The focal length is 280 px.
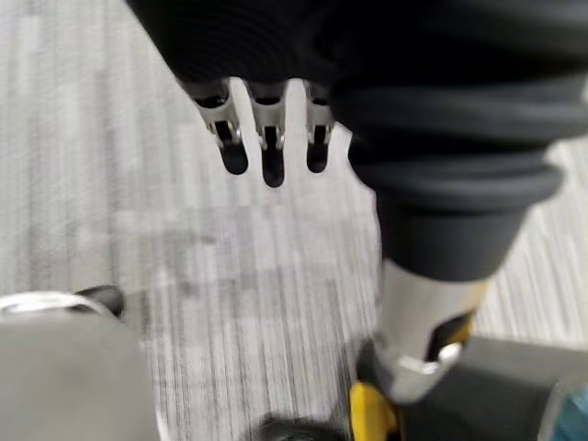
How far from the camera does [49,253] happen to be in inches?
18.32

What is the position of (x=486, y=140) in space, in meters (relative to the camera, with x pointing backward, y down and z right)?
(-0.072, -0.023, 0.047)

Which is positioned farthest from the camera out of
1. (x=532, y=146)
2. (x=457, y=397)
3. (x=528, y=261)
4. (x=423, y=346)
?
(x=528, y=261)

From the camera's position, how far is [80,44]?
1.772ft

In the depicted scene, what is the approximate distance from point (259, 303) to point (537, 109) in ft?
1.840

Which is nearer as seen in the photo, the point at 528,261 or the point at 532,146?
the point at 532,146

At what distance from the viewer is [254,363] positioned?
1.814 feet

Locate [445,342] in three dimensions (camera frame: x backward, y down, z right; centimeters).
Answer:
(-13.0, 5.3, 6.6)

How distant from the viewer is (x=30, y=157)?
0.479 m

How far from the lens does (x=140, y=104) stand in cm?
56.0

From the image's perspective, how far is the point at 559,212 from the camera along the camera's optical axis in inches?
40.38

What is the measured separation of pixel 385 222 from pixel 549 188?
4.8 cm

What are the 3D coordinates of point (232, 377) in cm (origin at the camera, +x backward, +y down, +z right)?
(-53.5, 28.6, -13.6)

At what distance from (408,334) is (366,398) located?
53.7 cm

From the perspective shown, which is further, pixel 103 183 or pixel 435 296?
pixel 103 183

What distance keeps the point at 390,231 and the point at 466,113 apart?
0.155ft

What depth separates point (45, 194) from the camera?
478 millimetres

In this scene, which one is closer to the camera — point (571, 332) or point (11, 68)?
point (11, 68)

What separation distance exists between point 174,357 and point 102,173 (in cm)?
36.4

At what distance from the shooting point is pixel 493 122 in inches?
2.71

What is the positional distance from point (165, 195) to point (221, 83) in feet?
1.730

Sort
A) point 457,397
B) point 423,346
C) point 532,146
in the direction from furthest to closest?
point 457,397 → point 423,346 → point 532,146

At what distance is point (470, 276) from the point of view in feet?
0.336
